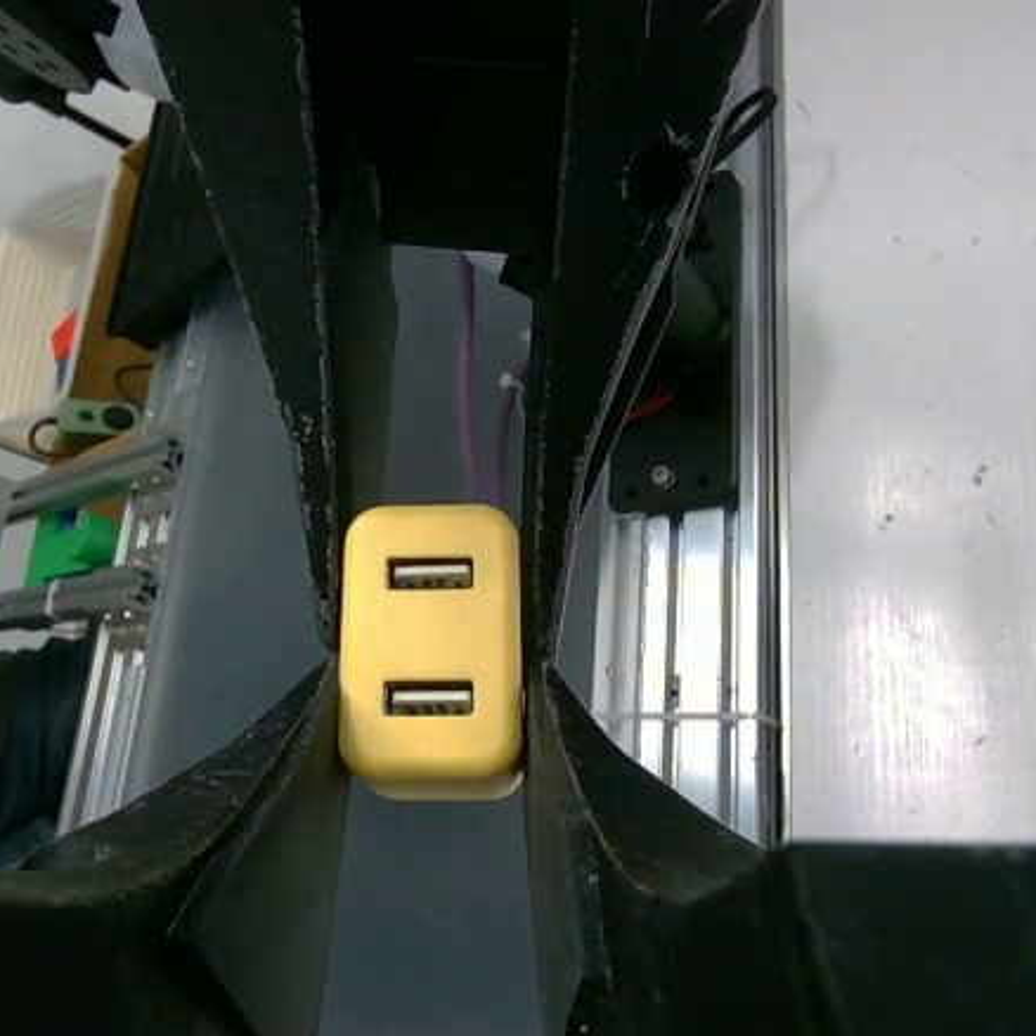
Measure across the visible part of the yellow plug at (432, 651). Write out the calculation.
Actual size ≈ 2.5 cm
Edges: (341, 651), (519, 651)
Apparent size = 519 - 341 = 178 px
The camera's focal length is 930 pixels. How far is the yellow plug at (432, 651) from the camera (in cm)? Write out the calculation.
Distance = focal length × actual size / apparent size = 930 × 2.5 / 178 = 13.1 cm
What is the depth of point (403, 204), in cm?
16.0
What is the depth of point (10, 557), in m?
0.96
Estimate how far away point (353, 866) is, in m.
0.07
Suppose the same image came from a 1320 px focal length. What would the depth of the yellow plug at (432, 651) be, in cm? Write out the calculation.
Distance = focal length × actual size / apparent size = 1320 × 2.5 / 178 = 18.5 cm
